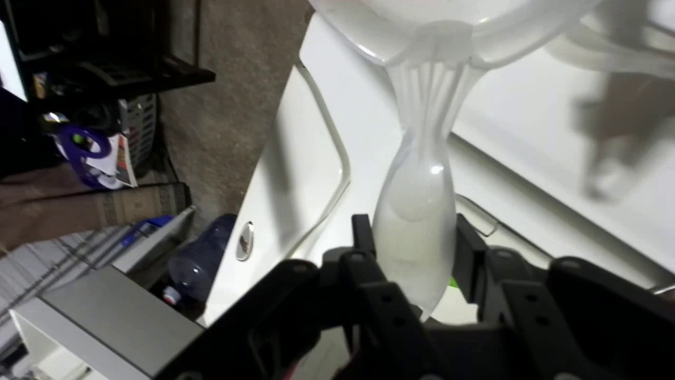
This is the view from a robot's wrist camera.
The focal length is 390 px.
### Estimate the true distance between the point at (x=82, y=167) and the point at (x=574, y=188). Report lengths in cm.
183.3 cm.

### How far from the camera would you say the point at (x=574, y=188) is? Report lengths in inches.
10.9 in.

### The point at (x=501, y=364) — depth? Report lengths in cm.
8.4 cm.

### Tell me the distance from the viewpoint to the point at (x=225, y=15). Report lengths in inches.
51.6 in.

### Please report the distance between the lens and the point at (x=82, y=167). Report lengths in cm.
161.8 cm.

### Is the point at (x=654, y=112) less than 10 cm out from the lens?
No.

